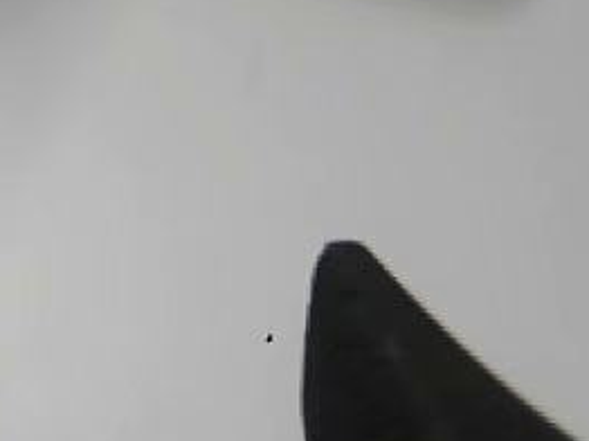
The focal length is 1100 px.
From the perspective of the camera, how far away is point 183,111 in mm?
426

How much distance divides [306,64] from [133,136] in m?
0.08

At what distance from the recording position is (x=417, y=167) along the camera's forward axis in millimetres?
430

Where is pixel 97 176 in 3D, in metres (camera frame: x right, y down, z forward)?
(-0.072, -0.016, 0.403)

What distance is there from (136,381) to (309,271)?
0.243 feet

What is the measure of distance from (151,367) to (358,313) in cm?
27.0

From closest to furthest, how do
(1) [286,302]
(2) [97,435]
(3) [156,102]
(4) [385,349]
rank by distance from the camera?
(4) [385,349] < (2) [97,435] < (1) [286,302] < (3) [156,102]

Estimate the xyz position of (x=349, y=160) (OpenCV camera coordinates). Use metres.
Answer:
(0.021, -0.023, 0.426)

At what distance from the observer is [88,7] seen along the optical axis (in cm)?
44.8

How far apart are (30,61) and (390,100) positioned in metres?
0.14

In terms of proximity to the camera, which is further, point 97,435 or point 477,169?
point 477,169

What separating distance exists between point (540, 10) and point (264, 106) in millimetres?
138

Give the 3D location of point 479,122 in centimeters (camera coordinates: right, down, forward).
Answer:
(7.3, -3.9, 44.7)

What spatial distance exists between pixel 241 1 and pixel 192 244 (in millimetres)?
125

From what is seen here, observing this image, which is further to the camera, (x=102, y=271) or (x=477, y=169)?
(x=477, y=169)

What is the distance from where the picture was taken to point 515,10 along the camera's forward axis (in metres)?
0.49

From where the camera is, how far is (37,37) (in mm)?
435

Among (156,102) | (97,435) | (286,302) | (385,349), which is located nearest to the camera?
(385,349)

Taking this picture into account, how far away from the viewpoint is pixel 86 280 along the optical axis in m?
0.38

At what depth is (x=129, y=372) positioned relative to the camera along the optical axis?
0.36 m

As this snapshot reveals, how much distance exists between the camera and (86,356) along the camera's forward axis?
363 millimetres

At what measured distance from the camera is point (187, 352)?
1.217ft

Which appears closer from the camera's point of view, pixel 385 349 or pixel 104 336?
pixel 385 349
